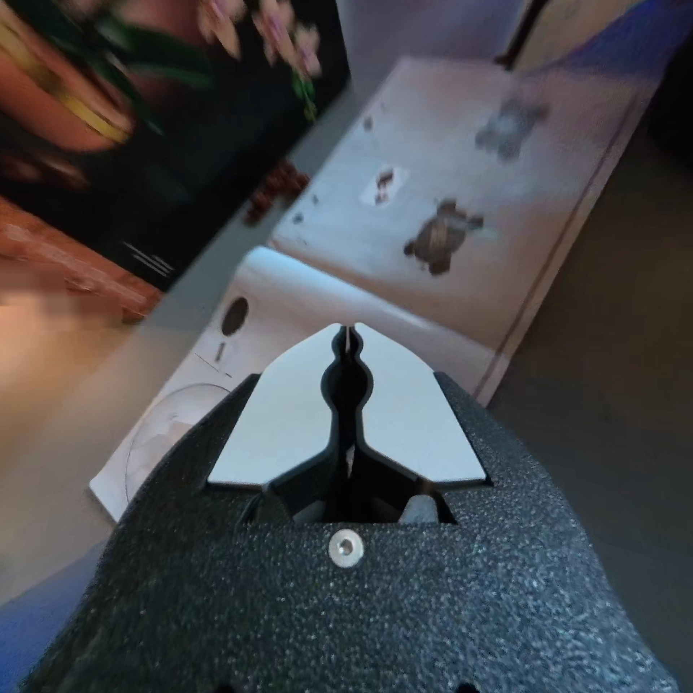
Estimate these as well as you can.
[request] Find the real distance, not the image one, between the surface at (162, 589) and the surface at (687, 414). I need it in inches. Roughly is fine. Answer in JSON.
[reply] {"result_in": 7}
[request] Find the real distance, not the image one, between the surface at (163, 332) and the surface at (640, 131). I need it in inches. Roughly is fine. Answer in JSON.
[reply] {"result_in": 13}
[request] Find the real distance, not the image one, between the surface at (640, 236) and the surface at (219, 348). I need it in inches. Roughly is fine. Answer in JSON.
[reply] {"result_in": 10}
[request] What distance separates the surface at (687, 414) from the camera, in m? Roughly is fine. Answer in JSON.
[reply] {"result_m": 0.12}
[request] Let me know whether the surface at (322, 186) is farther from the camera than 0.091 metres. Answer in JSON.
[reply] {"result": true}
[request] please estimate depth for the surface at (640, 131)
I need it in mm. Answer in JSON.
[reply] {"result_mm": 169}
